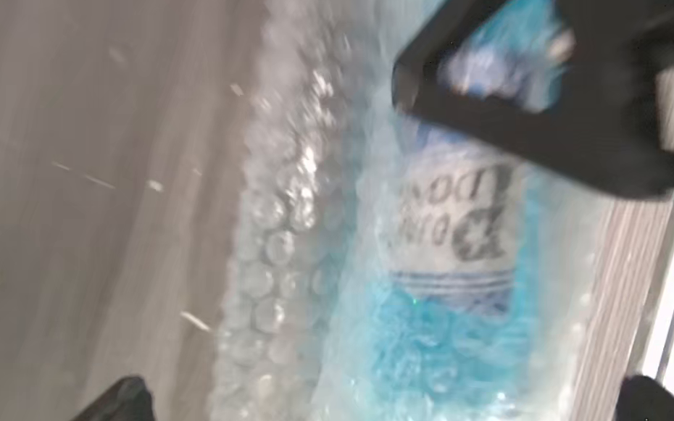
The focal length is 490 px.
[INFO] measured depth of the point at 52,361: 15.0 cm
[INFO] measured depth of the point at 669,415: 8.3 cm
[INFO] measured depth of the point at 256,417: 17.5 cm
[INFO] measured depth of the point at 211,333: 16.3 cm
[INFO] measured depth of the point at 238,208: 15.7 cm
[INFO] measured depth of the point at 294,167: 15.9 cm
